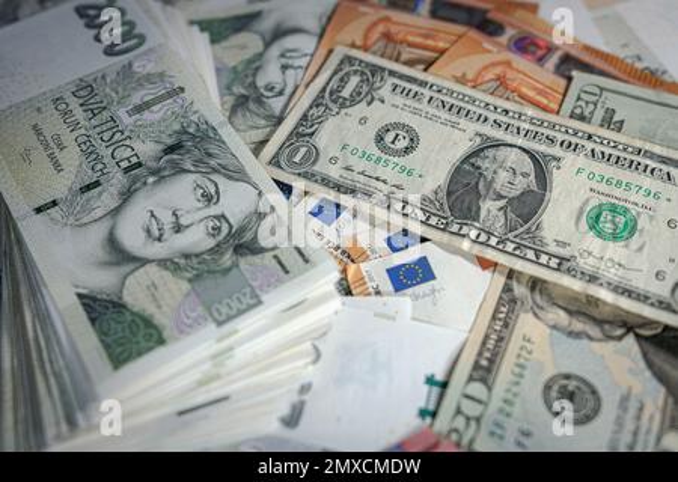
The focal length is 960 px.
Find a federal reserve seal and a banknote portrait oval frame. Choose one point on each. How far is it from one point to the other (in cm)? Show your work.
Federal reserve seal: pixel (573, 396), depth: about 29.9 cm
Banknote portrait oval frame: pixel (464, 170), depth: about 33.2 cm
Offset in the image plane: about 7.9 cm
Depth offset = 33.2 - 29.9 = 3.3 cm
Total distance = sqrt(offset in the image plane^2 + depth offset^2) = sqrt(7.9^2 + 3.3^2) = 8.6 cm
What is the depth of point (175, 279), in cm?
30.7
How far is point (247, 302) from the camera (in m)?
0.30
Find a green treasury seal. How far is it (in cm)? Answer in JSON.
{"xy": [612, 222], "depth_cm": 31.9}
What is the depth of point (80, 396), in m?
0.29
